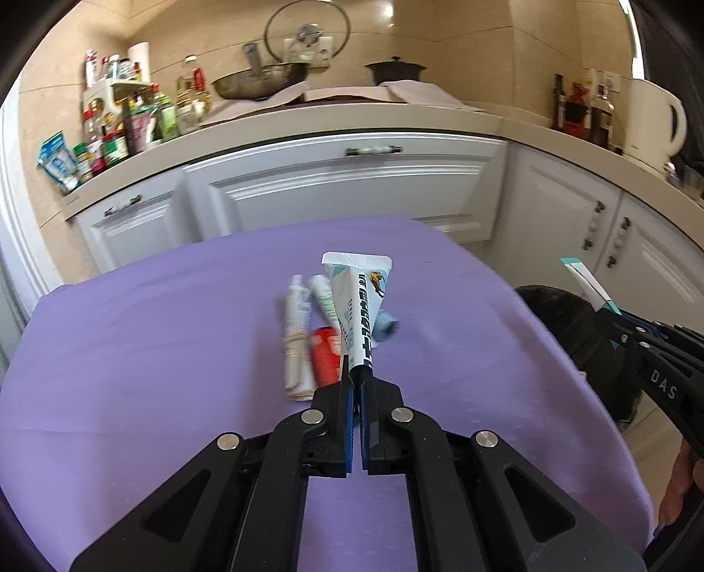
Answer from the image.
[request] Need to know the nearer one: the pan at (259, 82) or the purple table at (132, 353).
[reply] purple table
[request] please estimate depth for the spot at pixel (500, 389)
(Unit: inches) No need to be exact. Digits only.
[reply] 6
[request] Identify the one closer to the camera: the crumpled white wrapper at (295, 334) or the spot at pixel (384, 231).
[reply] crumpled white wrapper at (295, 334)
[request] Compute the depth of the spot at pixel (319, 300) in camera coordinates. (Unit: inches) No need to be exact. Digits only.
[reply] 10
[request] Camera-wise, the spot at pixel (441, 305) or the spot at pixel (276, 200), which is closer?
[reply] spot at pixel (441, 305)
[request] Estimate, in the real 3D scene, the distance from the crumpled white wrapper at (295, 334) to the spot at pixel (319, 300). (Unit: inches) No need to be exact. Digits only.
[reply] 2
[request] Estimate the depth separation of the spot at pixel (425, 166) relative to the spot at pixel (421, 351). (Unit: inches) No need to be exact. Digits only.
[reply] 14
